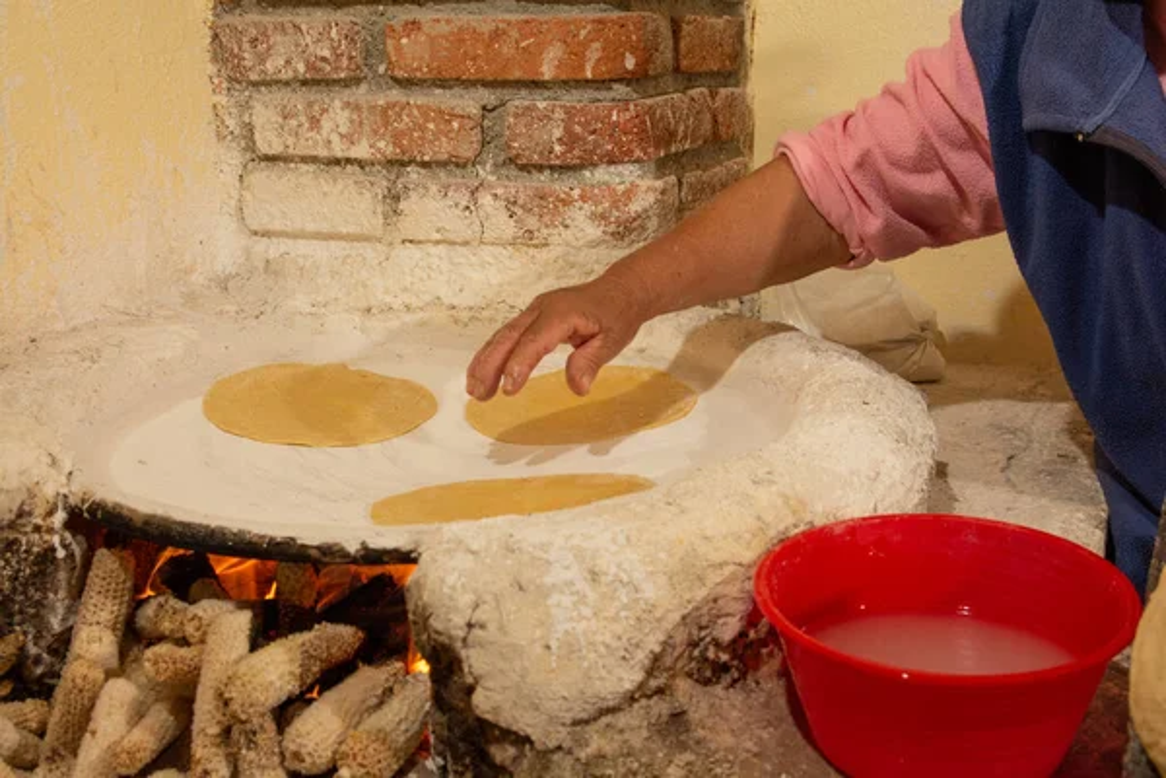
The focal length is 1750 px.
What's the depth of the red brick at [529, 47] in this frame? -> That's 1.50 meters.
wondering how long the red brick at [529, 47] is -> I'd say 0.24 meters.
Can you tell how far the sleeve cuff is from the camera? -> Looks like 1.33 meters.
